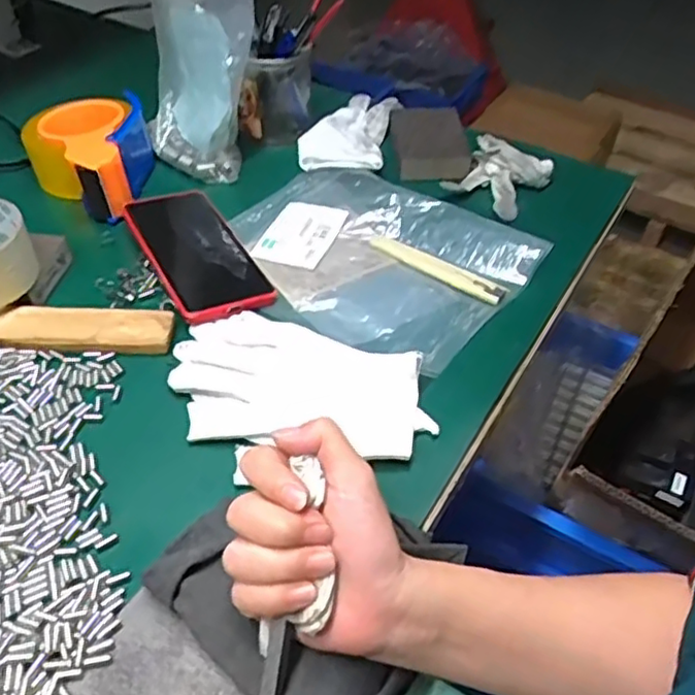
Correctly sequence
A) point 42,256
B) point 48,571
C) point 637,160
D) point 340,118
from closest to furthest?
point 48,571
point 42,256
point 340,118
point 637,160

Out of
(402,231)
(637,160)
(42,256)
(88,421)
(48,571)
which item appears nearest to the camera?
(48,571)

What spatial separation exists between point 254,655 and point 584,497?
406 millimetres

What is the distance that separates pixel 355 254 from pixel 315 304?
73 mm

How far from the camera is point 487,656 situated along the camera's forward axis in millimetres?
333

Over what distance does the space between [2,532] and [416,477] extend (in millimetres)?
238

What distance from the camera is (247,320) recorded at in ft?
1.60

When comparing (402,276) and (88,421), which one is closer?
(88,421)

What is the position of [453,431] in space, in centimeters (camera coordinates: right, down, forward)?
(6.9, 5.4, 43.4)

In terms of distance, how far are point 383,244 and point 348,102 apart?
19.5 centimetres

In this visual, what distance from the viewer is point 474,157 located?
605mm

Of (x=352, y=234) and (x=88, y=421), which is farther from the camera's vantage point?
(x=352, y=234)

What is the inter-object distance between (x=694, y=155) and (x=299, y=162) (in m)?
1.51

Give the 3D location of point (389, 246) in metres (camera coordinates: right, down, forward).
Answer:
(0.034, -0.083, 0.551)

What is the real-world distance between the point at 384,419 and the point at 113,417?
6.92 inches

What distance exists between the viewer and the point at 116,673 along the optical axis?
1.079 feet

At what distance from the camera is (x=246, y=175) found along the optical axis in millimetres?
611

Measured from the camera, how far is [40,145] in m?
0.58

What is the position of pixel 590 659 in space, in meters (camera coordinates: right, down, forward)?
(0.122, 0.157, 0.337)

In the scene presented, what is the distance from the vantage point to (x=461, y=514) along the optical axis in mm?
690

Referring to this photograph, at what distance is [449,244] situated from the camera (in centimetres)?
54.6

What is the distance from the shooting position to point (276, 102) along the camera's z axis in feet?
2.07

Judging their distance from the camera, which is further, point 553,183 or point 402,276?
point 553,183
